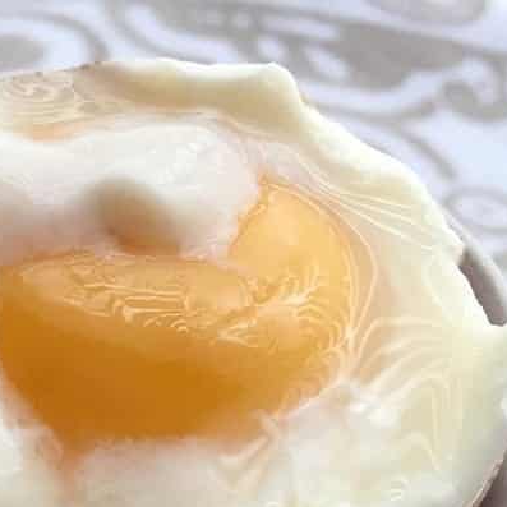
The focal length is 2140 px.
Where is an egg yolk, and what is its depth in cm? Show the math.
Position in the image: (176, 328)
Endpoints: (0, 367), (355, 290)
Size in pixels = √((355 − 0)² + (367 − 290)²) = 363 px
True size ≈ 2.2 cm
Depth = focal length × true size ÷ size in pixels = 2140 × 2.2 ÷ 363 = 13.0 cm
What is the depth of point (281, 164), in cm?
14.2
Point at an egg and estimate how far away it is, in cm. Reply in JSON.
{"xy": [148, 367], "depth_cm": 12.7}
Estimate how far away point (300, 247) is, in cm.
13.5
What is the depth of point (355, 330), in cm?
13.3
